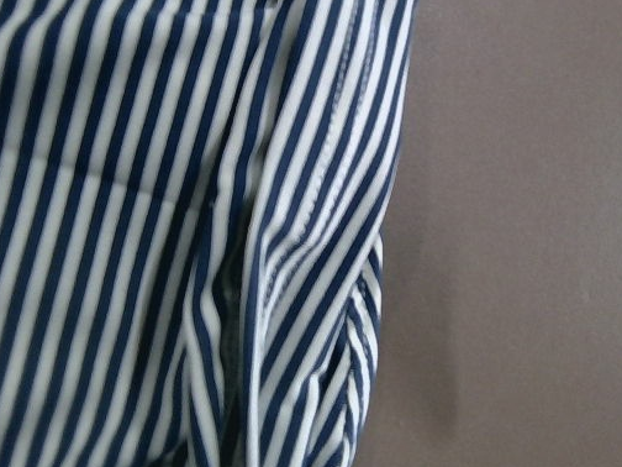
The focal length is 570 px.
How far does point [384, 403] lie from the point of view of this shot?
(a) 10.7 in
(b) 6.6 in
b
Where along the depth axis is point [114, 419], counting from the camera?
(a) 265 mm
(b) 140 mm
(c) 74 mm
b
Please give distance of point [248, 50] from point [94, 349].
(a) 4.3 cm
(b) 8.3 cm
b
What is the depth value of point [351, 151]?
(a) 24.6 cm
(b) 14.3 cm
b
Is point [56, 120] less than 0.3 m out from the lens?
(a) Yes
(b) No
a
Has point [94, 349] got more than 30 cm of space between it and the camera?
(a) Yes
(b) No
b
